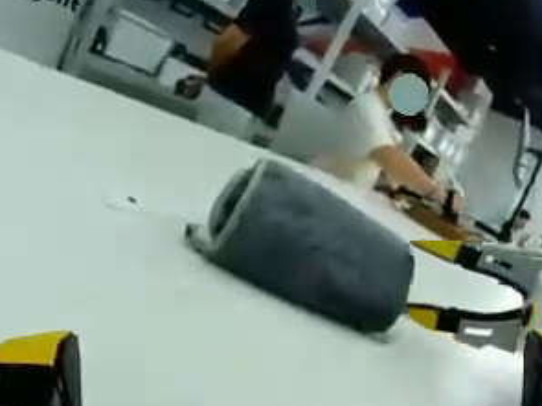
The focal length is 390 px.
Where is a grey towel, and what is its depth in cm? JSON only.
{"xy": [282, 232], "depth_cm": 31.8}
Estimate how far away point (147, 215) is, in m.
0.342
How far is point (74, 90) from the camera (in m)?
0.655
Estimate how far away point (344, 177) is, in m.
1.544
